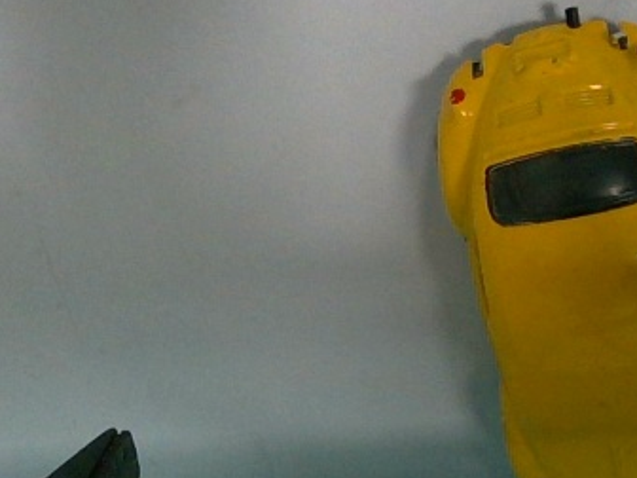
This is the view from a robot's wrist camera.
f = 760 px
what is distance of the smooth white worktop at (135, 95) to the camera Depth: 17 centimeters.
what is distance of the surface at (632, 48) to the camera Depth: 12 centimeters.
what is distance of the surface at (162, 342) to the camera Depth: 20 centimeters.
